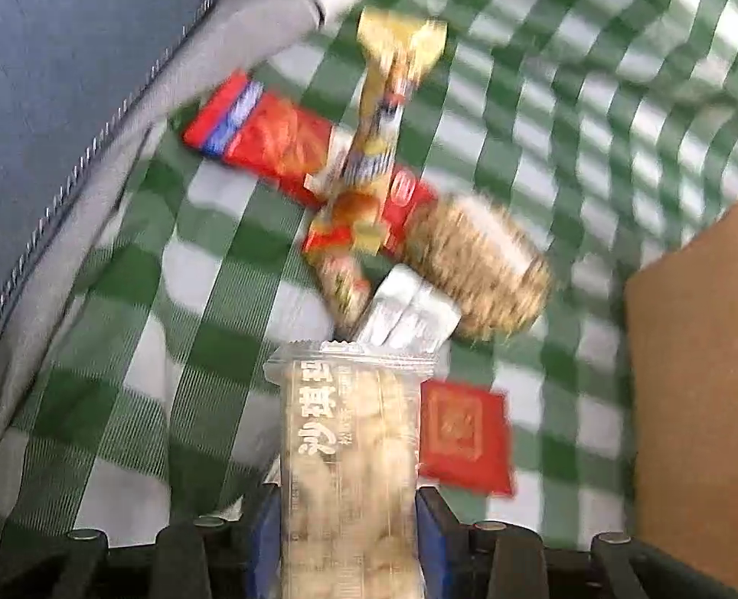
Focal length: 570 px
Give a pixel on the brown seeded bar, and its distance along the optical axis in millimeters. 481,272, 291 mm
Do you have the flat red sachet in sight? yes
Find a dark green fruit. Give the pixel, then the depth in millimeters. no dark green fruit in this image
Would you say the green-and-white checked cloth at 635,4 sits under 300 mm away from the camera? no
Taking 180 mm as the threshold, is the yellow-ended wrapper at 382,104 beyond it from the camera? yes
Which is farther out, pixel 237,89 or pixel 607,87? pixel 607,87
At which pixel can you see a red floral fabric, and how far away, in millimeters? no red floral fabric in view
Quick one: depth of pixel 633,346 (millimeters)? 348
